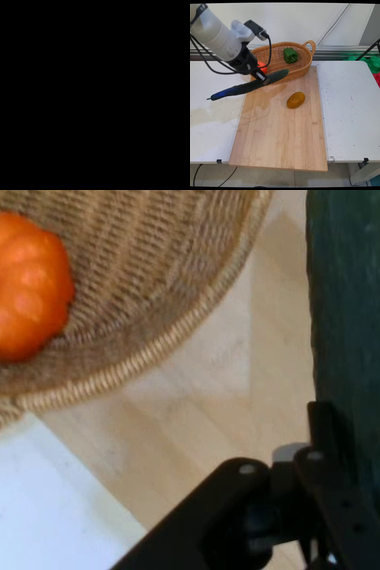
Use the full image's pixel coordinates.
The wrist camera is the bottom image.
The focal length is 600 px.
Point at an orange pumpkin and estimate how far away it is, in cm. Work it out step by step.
Position in the image: (6, 286)
Opposite edges: (11, 212), (11, 363)
Apparent span = 363 - 212 = 151 px
True span: about 8.1 cm
Distance = focal length * true span / apparent span = 600 * 8.1 / 151 = 32.2 cm
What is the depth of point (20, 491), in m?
0.341
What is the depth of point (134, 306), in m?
0.360
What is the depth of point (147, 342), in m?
0.300
